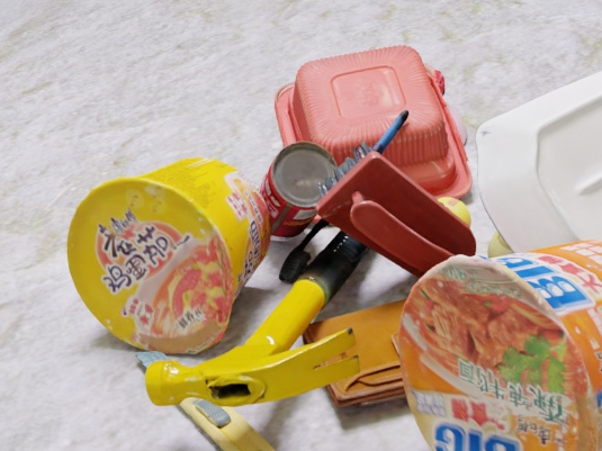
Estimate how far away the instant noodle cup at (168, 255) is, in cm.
79.4
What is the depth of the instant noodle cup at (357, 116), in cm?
95.7
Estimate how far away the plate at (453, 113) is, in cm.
106.4
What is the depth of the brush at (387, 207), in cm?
77.9
